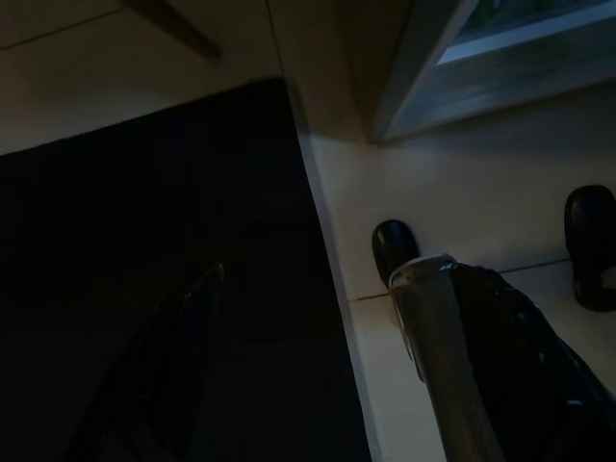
1. camera to point (581, 371) distance pls
Measure in centimetres. Roughly is fine.
7 centimetres
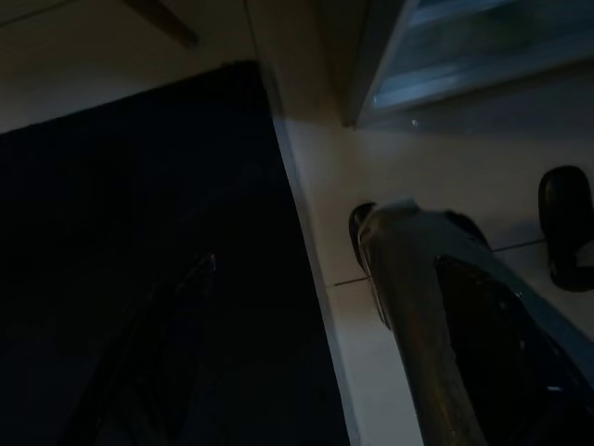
2. camera to point (578, 290) distance pls
Measure in centimetres. Roughly is fine.
54 centimetres
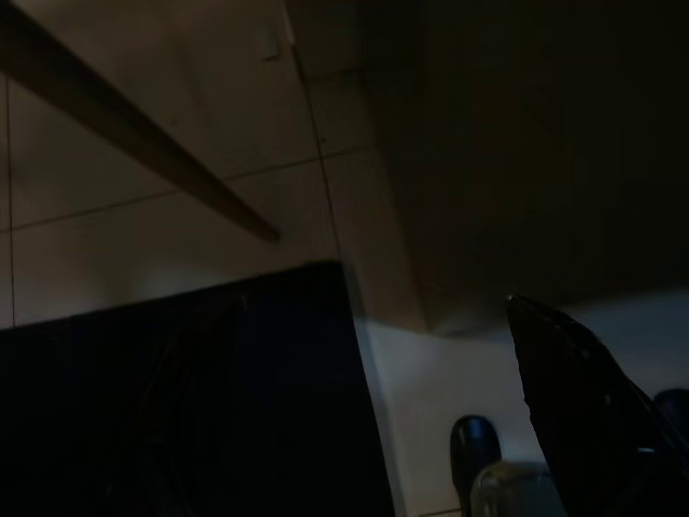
3. camera to point (325, 157) distance pls
Measure in centimetres. Roughly is fine.
65 centimetres
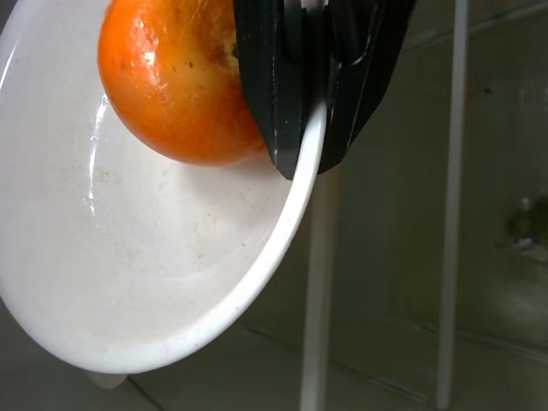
4. camera to point (200, 65) distance pls
Measure in centimetres. Roughly is fine.
9 centimetres
